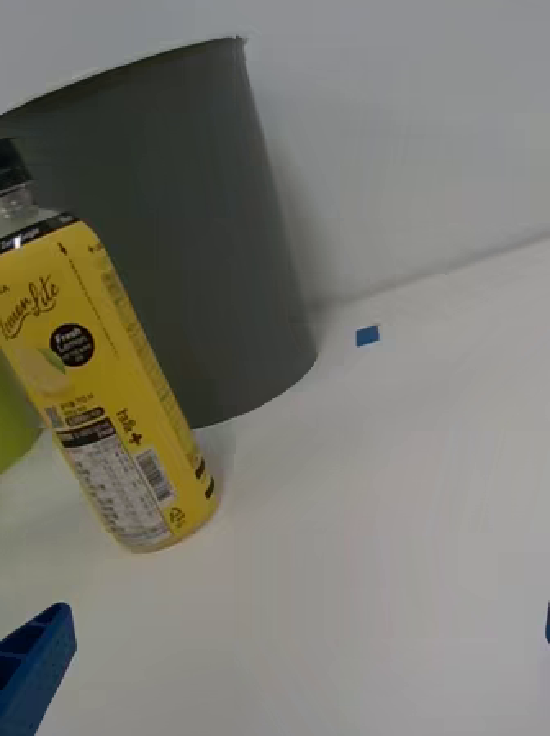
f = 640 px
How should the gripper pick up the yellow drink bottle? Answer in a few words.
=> Grip its sides, keep it upright
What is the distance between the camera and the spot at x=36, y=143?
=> around 387 millimetres
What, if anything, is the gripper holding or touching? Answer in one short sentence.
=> The gripper doesn't appear to be holding or touching anything.
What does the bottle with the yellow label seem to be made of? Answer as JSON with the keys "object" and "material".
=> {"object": "bottle", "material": "plastic"}
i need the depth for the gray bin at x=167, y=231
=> around 413 millimetres
